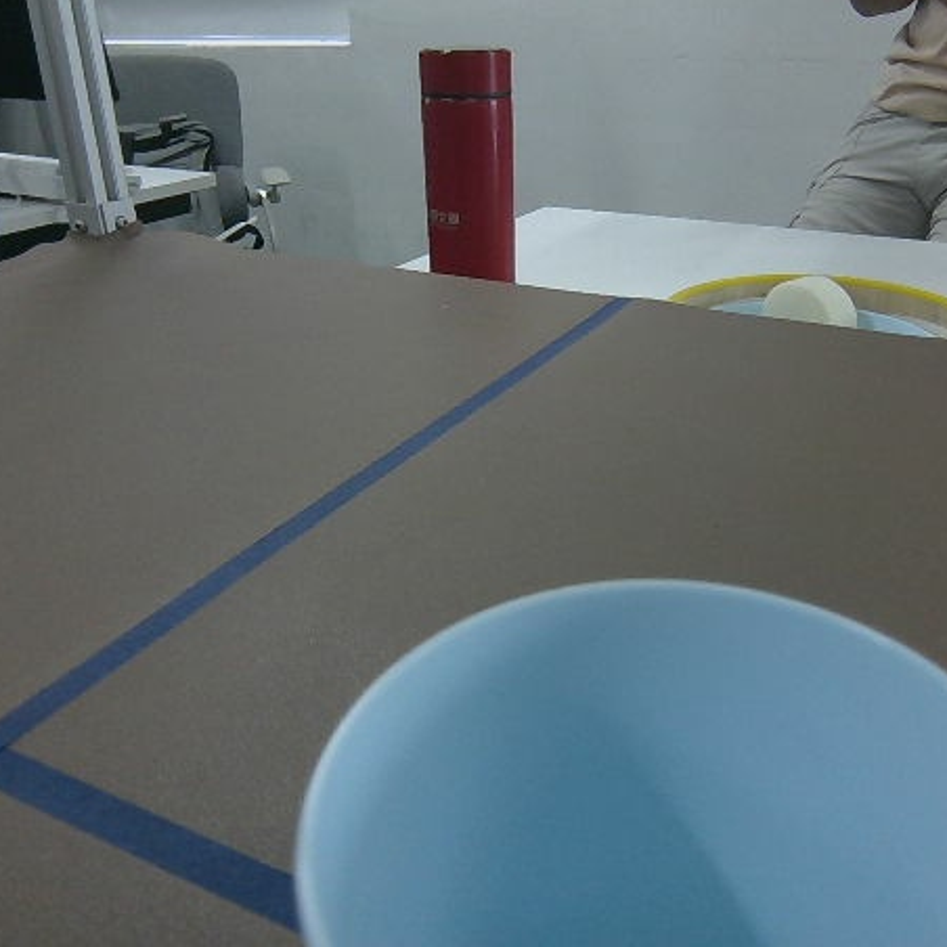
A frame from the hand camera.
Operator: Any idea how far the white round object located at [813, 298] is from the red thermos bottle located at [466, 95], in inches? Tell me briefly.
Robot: Close to 10.8 inches.
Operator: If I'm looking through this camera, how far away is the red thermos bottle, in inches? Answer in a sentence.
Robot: It's 25.7 inches away.
